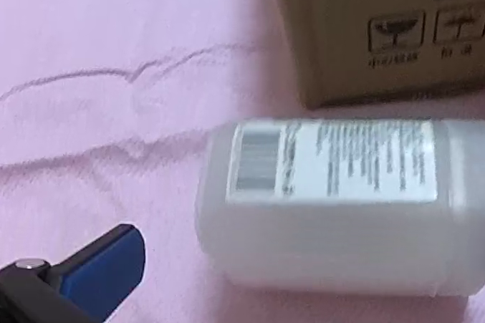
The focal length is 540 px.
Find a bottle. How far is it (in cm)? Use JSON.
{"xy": [301, 205], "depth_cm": 13.3}
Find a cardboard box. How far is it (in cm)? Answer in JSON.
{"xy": [397, 21], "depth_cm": 18.0}
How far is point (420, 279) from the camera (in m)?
0.13
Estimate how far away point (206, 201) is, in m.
0.14
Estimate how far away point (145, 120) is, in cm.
22.4
